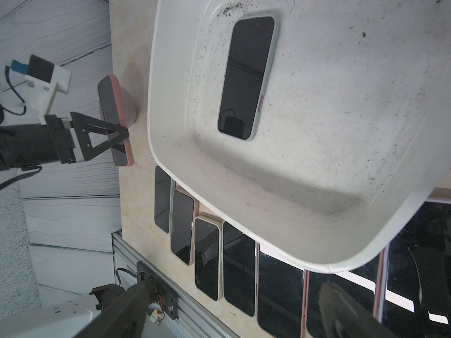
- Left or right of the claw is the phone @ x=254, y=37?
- The answer is right.
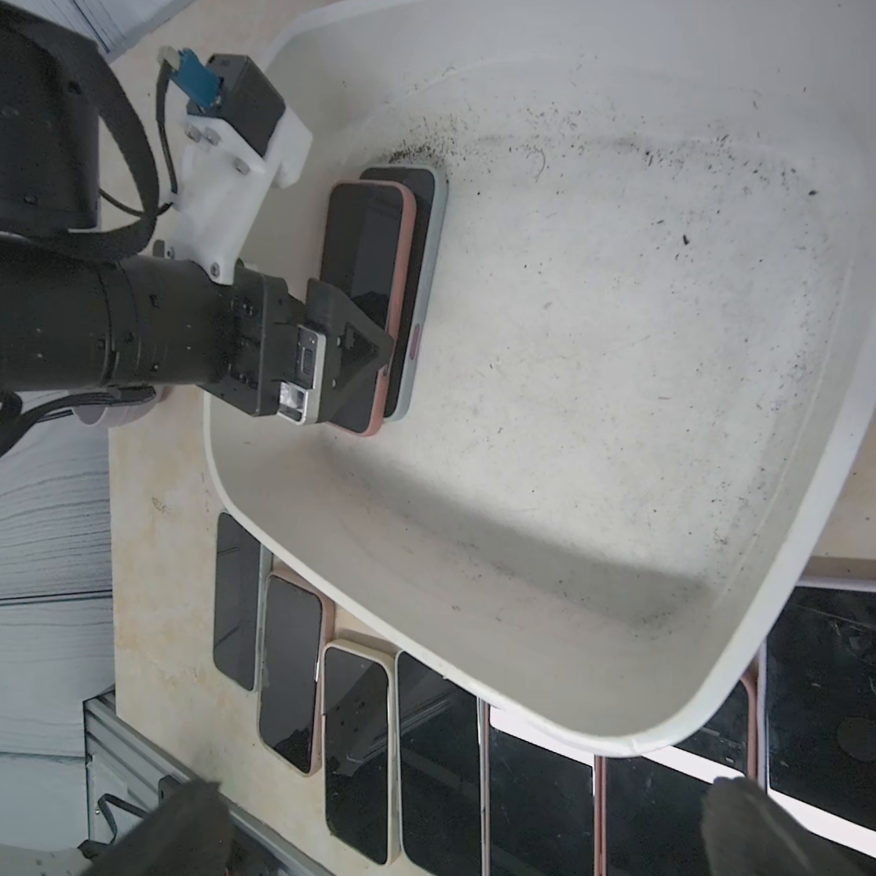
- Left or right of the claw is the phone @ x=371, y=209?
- The answer is left.
